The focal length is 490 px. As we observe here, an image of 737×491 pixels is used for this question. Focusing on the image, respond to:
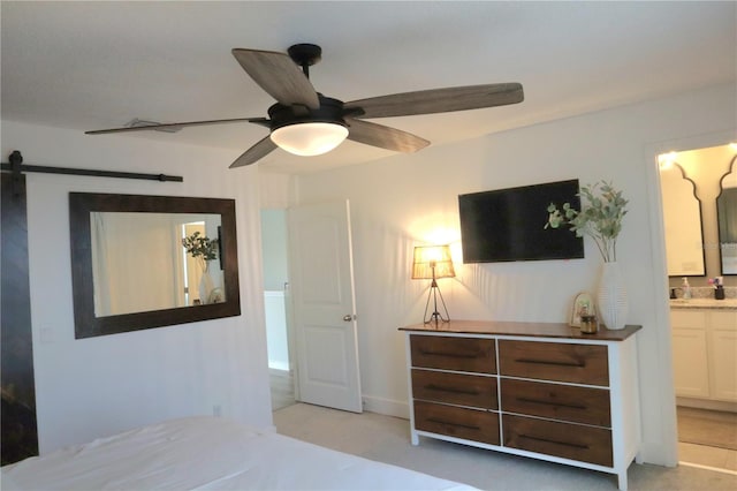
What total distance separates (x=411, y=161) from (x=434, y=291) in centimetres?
115

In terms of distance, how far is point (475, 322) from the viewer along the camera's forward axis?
3.81m

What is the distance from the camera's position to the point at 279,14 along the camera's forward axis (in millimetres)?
1790

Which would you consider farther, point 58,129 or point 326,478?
point 58,129

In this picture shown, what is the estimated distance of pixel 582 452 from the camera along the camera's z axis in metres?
2.94

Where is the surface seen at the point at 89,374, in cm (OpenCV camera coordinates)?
(-176, 81, 306)

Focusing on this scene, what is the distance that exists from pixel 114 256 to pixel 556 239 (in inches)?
119

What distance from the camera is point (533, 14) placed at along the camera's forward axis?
75.3 inches

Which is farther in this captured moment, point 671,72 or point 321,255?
point 321,255

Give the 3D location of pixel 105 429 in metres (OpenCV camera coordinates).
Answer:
(-1.68, 1.17, 3.10)

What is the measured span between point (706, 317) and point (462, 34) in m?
3.35

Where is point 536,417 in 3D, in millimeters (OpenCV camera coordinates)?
(1074, 1104, 3115)

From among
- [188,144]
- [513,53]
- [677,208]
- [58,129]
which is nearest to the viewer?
[513,53]

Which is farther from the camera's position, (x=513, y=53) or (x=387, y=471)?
(x=513, y=53)

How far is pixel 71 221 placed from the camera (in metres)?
3.04

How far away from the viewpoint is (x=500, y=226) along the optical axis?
3.69 meters

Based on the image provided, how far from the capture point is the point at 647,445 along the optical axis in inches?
124

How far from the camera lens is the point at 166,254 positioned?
3492mm

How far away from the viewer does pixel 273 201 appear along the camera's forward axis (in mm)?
4883

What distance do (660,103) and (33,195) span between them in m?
3.92

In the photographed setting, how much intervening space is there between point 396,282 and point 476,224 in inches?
38.4

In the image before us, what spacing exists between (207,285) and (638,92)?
3.23 metres

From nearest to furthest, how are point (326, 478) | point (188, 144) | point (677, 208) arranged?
point (326, 478)
point (188, 144)
point (677, 208)
